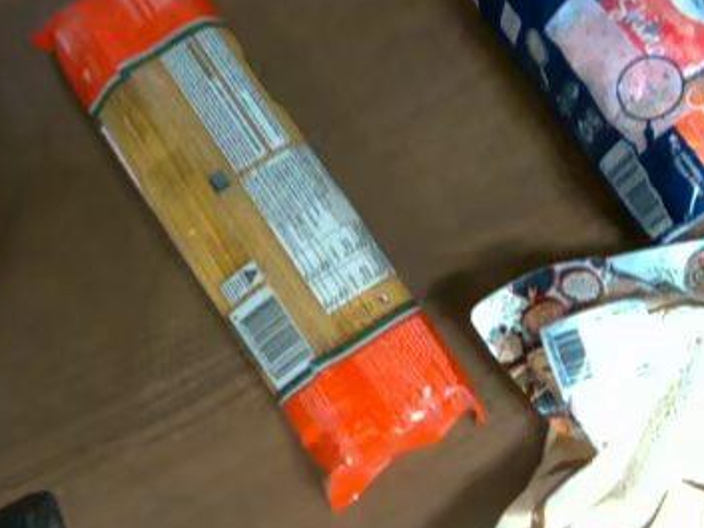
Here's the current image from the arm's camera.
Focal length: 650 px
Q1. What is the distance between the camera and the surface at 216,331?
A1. 347 millimeters

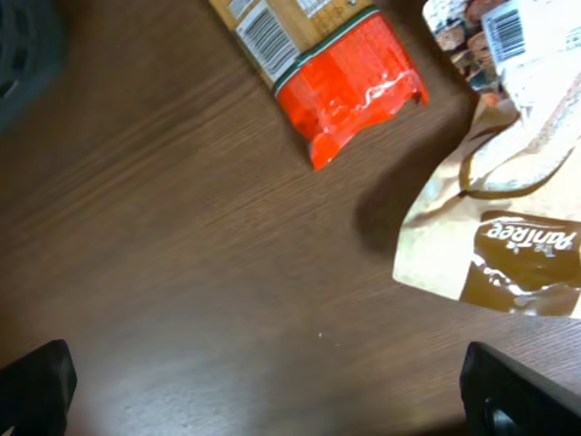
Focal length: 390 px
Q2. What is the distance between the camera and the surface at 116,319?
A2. 367 millimeters

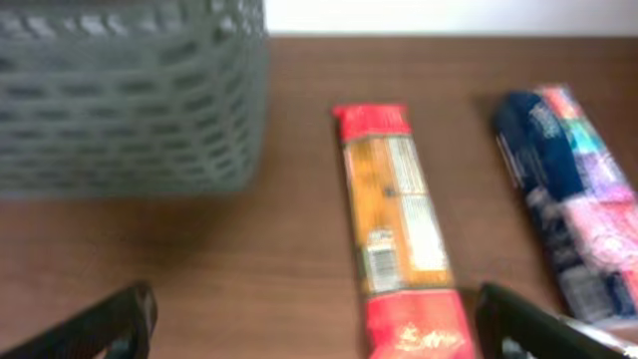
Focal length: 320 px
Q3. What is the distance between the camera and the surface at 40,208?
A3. 377 millimeters

